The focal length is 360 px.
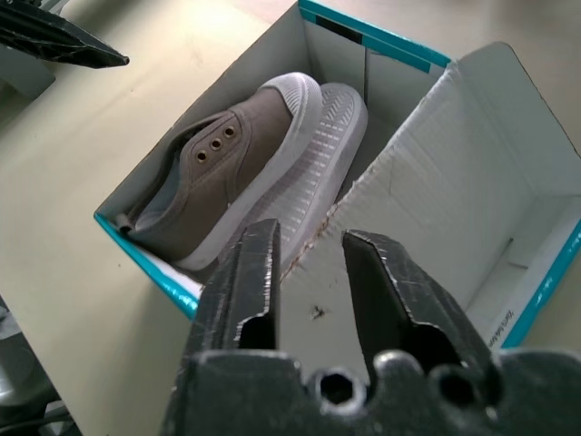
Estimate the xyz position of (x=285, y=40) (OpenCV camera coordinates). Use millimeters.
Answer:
(-1, -134, 271)

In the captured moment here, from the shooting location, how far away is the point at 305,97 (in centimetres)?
23.7

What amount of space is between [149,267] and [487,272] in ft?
0.636

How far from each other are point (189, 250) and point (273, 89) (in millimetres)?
124

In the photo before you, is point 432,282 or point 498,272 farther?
point 498,272

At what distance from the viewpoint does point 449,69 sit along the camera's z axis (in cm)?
19.0

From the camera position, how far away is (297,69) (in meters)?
0.292

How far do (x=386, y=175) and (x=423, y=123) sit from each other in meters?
0.043

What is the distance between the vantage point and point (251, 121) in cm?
23.2

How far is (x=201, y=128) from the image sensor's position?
23.4cm

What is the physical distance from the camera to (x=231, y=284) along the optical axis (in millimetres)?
67

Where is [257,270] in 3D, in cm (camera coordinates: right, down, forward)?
(-0.6, 1.0, 7.0)

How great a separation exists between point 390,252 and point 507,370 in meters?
0.030

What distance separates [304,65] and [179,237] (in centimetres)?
17.4

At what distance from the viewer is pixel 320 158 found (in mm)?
245

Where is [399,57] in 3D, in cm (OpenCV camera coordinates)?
(7.0, -9.8, 22.1)

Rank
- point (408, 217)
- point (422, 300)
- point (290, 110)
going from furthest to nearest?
point (290, 110), point (408, 217), point (422, 300)

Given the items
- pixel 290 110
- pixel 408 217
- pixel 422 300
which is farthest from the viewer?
pixel 290 110

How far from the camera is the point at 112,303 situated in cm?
26.9

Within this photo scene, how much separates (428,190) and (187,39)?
33.8cm

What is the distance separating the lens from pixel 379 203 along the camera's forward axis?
172 millimetres

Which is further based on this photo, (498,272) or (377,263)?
(498,272)

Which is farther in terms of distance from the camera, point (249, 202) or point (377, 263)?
point (249, 202)
